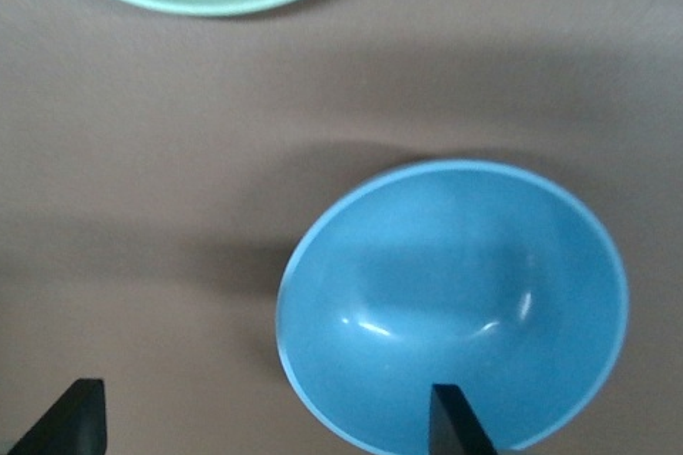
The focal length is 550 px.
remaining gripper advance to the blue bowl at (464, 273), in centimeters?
10.1 centimeters
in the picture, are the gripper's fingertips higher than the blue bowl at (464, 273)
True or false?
false
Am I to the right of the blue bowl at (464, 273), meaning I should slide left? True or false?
false
